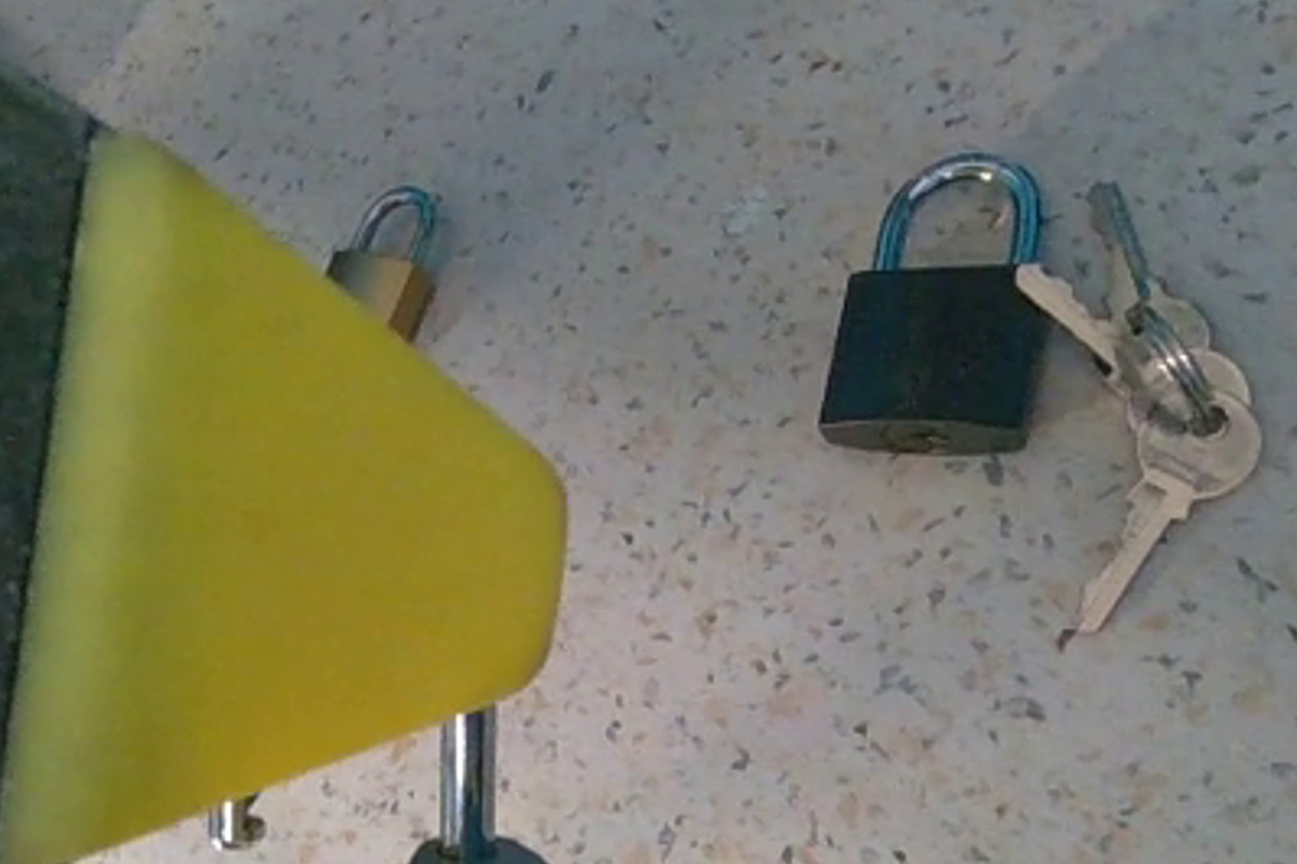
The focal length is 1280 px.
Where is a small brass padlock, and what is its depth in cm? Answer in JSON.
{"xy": [392, 282], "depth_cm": 26.8}
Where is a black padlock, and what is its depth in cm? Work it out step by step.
Location: (933, 373)
Edges: (848, 287), (1046, 326)
Size in the image = sqrt((1046 - 848)^2 + (326 - 287)^2) = 202 px
Real size: about 3.2 cm
Depth = focal length * real size / size in the image = 1280 * 3.2 / 202 = 20.3 cm
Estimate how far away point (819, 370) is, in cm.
22.2
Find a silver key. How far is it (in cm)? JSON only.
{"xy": [1187, 471], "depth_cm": 18.4}
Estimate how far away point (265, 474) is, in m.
0.062
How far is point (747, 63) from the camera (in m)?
0.248
